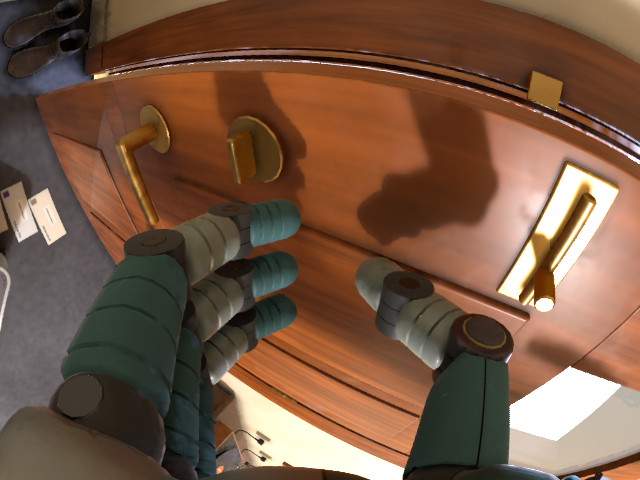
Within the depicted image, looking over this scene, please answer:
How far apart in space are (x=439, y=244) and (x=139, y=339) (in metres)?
0.187

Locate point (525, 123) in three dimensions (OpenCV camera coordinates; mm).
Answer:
(105, -60, 116)

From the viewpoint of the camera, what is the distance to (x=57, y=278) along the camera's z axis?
2.995 ft

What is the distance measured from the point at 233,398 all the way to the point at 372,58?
1.239m

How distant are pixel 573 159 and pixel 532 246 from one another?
6.1cm

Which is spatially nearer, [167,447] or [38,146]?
[167,447]

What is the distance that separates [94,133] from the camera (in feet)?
1.345

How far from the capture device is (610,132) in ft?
0.762

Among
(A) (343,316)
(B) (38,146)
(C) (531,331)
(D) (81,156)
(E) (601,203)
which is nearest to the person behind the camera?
(E) (601,203)

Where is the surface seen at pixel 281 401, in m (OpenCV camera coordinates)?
(-0.126, 0.527, 0.850)

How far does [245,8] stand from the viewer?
380 millimetres

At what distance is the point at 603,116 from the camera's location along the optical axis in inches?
8.29

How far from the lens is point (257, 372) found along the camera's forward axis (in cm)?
79.6

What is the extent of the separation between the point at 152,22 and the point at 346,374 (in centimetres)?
87.2

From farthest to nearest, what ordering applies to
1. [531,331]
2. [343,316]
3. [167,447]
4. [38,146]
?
[38,146]
[343,316]
[531,331]
[167,447]

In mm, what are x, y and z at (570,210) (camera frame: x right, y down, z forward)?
(141, -17, 122)

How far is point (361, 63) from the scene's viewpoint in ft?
1.420

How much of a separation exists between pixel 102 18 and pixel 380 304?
46.72 inches

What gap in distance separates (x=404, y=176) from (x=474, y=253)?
7.2 cm

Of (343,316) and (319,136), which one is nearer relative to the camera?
(319,136)

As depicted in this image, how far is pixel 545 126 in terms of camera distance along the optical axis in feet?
0.382

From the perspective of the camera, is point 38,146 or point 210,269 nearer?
point 210,269

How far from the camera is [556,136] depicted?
0.359 ft
